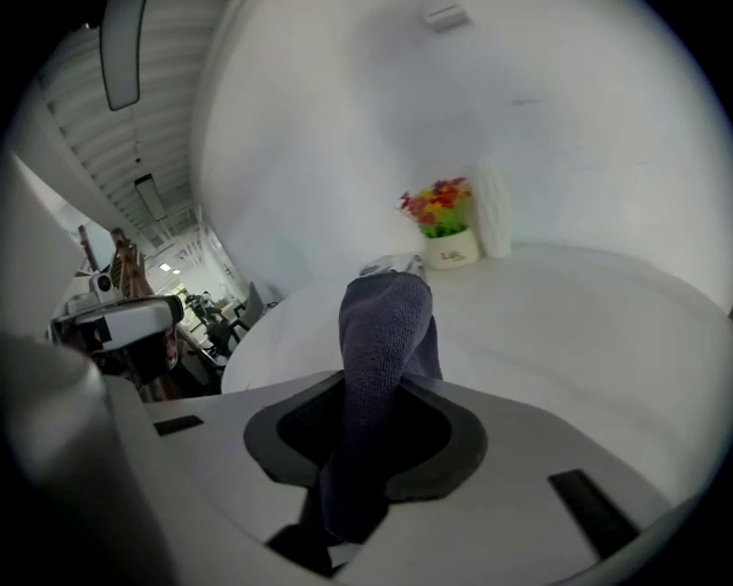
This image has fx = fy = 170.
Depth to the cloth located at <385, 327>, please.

0.095 m

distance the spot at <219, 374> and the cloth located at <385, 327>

2.743 m

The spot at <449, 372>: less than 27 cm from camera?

yep

